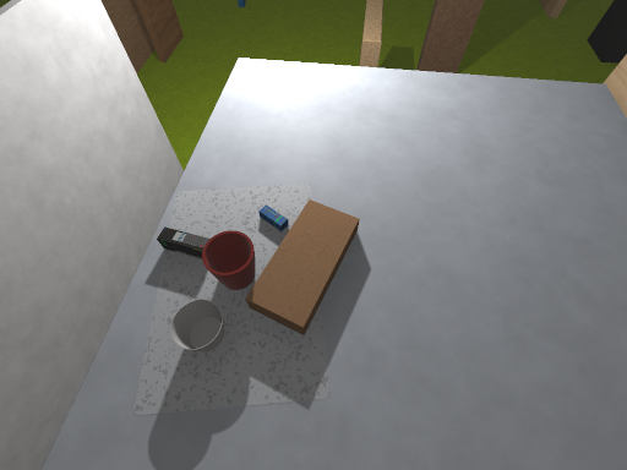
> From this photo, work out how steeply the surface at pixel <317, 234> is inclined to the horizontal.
0°.
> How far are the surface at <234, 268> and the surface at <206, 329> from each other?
4.1 inches.
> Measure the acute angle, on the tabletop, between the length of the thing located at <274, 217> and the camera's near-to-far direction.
51°.
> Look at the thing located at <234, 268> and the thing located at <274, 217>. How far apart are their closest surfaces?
2.9 inches.
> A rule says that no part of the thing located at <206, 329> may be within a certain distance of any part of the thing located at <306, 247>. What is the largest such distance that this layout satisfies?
1.5 inches.
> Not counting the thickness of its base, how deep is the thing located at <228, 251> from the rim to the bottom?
2.6 inches.
